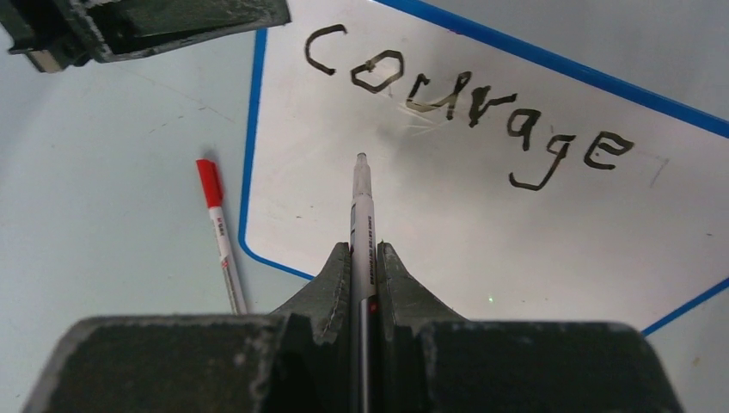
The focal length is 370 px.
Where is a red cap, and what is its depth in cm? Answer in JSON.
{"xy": [205, 165], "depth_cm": 30.6}
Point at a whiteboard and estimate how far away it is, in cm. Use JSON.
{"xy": [553, 194], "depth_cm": 19.6}
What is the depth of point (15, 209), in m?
0.299
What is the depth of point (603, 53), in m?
0.354
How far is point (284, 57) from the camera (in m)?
0.183
